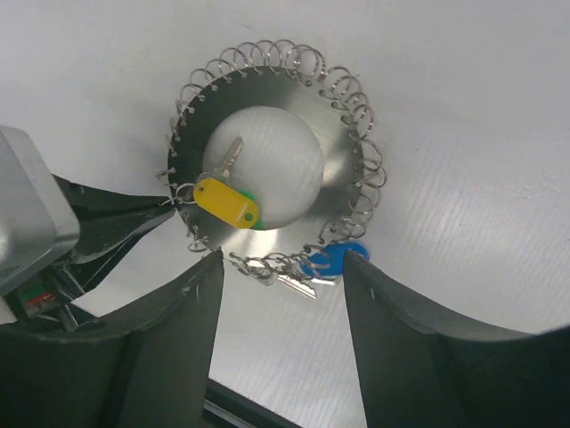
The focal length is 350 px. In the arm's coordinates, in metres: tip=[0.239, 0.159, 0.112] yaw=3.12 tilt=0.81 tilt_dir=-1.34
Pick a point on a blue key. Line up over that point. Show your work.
Blue key: at (334, 259)
Spot straight below the gripper: (322, 224)
Gap right in the image ~ 0.010 m
Gap up in the image ~ -0.026 m
Image right, in the arm's axes = (cos(yaw), sin(yaw)) = (cos(3.12), sin(3.12)) = (-1.000, 0.022)
Image up, in the arm's axes = (-sin(yaw), cos(yaw)) = (-0.022, -1.000)
Move = gap right * image right + gap up * image up = 0.010 * (-1.000, 0.022) + (-0.026) * (-0.022, -1.000) = (-0.009, 0.026) m
Target = tip + move = (0.239, 0.159) + (-0.009, 0.026) = (0.230, 0.185) m
Length of the move = sqrt((-0.009)**2 + 0.026**2) = 0.028 m
Lined up to begin with (within 0.02 m)? 0.028 >= 0.02, so no
